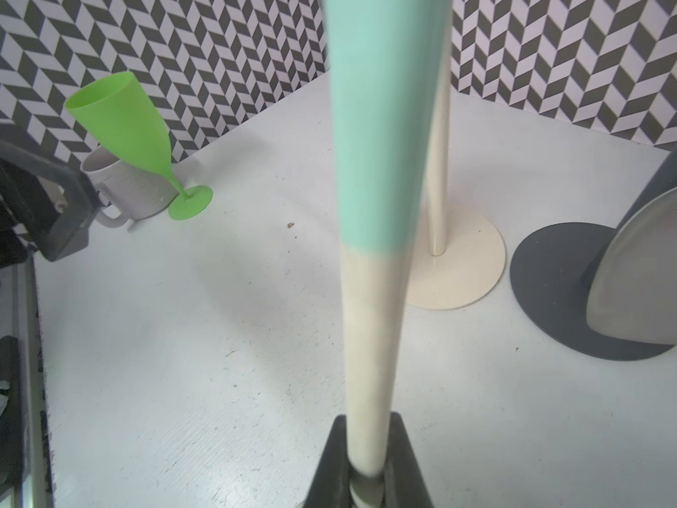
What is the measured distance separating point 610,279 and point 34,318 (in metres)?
0.623

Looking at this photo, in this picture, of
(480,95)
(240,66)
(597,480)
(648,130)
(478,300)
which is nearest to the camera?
(597,480)

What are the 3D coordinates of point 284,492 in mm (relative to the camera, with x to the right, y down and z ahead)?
(-42, 174, 220)

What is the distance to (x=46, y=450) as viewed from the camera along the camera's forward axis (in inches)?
11.33

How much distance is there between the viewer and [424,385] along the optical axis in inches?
9.65

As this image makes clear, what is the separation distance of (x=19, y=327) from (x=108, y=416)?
22.6cm

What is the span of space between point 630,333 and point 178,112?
71.1 centimetres

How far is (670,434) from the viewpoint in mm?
195

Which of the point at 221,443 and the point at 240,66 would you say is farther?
the point at 240,66

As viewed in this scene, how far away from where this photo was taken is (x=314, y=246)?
14.34 inches

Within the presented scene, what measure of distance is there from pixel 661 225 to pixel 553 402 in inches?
5.73

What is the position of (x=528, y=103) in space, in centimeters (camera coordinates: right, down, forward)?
(27.9, -20.6, 42.5)

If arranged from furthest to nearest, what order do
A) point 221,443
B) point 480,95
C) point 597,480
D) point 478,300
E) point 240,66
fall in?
point 240,66 → point 480,95 → point 478,300 → point 221,443 → point 597,480

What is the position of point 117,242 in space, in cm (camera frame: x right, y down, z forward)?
(-34.8, -1.6, 45.8)

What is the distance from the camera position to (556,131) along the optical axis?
0.407 meters

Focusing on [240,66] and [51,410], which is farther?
[240,66]

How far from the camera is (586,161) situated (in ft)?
1.181

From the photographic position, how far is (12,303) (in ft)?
1.365

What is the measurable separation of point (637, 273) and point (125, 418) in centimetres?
41.8

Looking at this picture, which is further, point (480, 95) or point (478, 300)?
point (480, 95)

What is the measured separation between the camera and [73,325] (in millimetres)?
372

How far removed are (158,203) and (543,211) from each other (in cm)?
55.1

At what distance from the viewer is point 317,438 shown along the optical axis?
0.778 feet
